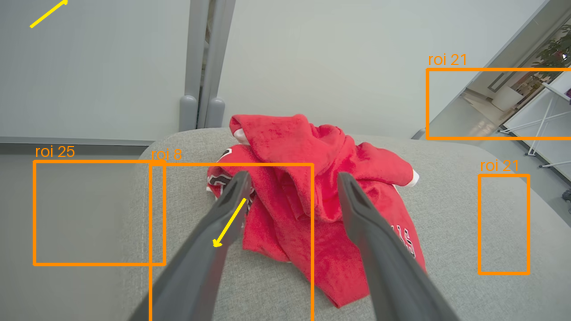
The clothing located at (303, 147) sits 17.5 cm from the camera.
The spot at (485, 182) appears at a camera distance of 52.8 cm.
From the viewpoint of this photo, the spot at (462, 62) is 76.8 cm away.
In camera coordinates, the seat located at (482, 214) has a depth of 40.7 cm.
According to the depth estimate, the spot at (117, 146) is 62.8 cm from the camera.
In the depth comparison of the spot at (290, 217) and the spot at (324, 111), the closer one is the spot at (290, 217).
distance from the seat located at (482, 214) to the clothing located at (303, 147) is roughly 44.5 cm
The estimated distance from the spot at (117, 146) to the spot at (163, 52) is 34.6 cm.
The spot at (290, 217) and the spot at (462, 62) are 95.3 cm apart.
